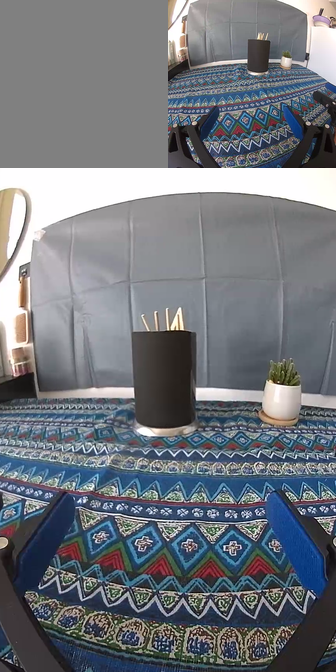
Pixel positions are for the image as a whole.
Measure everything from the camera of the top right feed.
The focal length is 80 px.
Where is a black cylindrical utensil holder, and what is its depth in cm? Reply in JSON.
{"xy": [258, 56], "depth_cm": 33.5}
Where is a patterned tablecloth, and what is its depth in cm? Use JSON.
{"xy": [238, 93], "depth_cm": 24.3}
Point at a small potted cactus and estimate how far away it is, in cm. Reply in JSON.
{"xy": [286, 60], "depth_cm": 45.6}
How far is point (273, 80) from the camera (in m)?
0.320
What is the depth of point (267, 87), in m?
0.279
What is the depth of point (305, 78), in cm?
36.4
